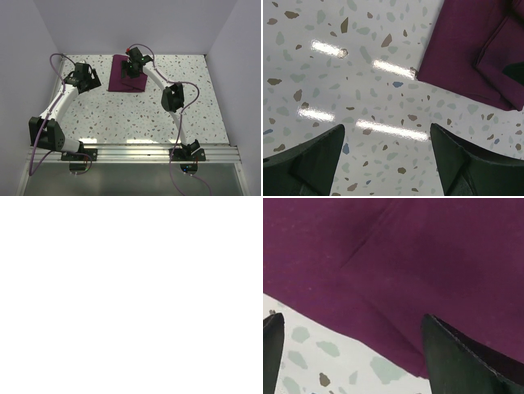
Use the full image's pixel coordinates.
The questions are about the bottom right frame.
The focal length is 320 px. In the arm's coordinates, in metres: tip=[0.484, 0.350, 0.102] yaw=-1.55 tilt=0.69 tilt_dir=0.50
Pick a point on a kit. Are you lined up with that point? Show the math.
Kit: pixel (413, 201)
Spot straight below the gripper: (383, 286)
Error right in the image: about 0.016 m
Error up in the image: about 0.051 m
Image right, in the arm's axes = (cos(yaw), sin(yaw)) = (cos(-1.55), sin(-1.55)) = (0.021, -1.000)
Image up, in the arm's axes = (-sin(yaw), cos(yaw)) = (1.000, 0.021)
Move = error right * image right + error up * image up = 0.016 * (0.021, -1.000) + 0.051 * (1.000, 0.021) = (0.051, -0.015) m
Goal = tip + move = (0.484, 0.350) + (0.051, -0.015) = (0.535, 0.335) m
Distance to move = sqrt(0.051^2 + (-0.015)^2) = 0.053 m
Lined up (within 0.02 m)? 0.053 >= 0.02, so no
